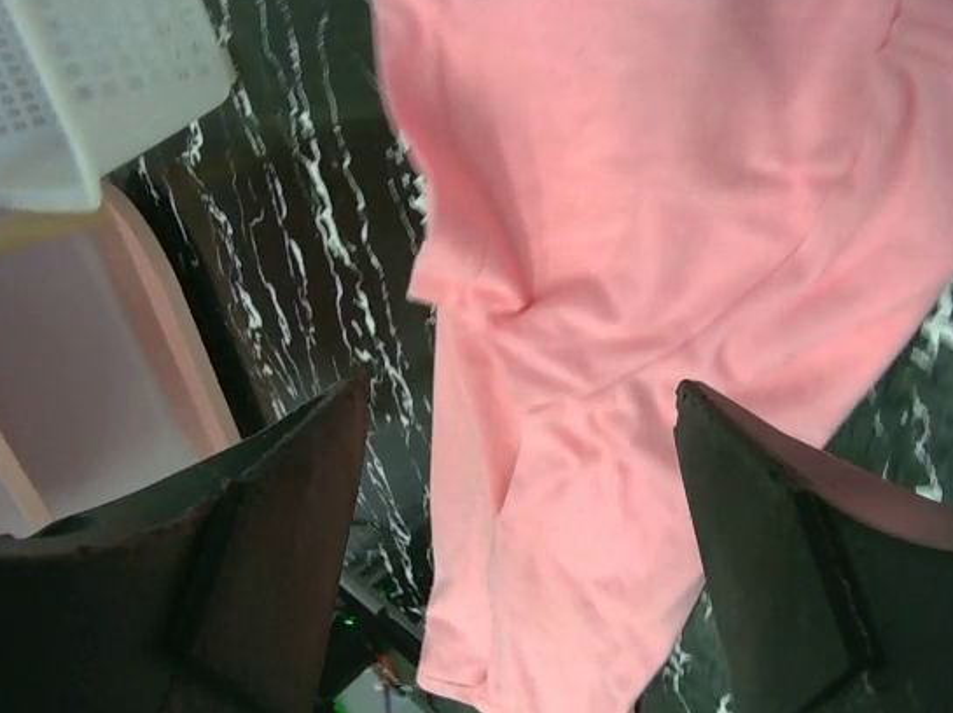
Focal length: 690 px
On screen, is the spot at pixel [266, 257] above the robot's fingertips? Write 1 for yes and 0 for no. 1
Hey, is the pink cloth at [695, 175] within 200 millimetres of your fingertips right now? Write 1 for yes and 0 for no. 1
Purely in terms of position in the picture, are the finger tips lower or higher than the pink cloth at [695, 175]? lower
